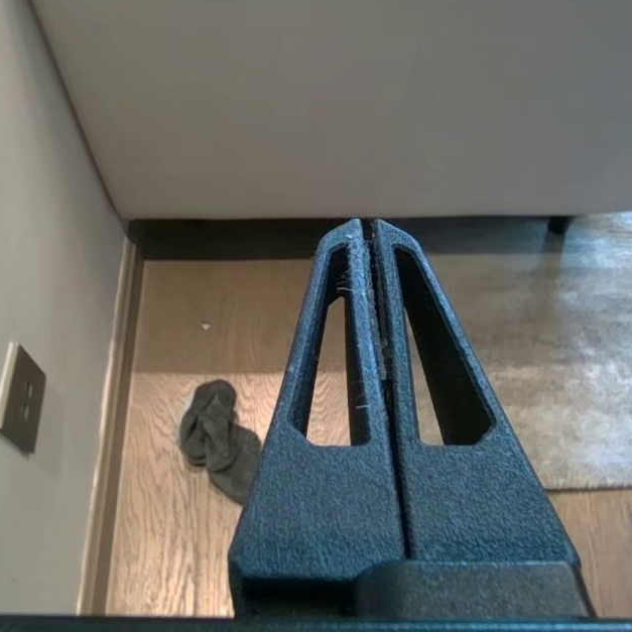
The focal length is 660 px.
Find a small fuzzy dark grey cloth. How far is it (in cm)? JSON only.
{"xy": [218, 444], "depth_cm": 90.9}
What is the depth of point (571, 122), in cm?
83.5
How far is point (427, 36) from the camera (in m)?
0.705
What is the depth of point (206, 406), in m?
0.930
